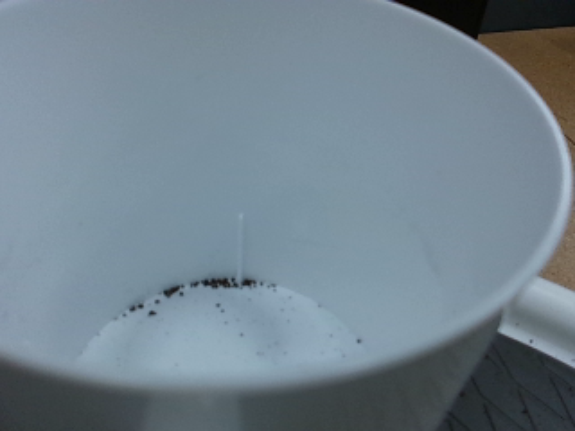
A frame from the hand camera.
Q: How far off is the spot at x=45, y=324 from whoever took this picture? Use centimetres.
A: 9.6
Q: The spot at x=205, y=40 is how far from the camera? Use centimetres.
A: 9.0
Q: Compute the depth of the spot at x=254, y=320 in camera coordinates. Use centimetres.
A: 12.1
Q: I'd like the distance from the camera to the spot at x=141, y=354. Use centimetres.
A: 11.2
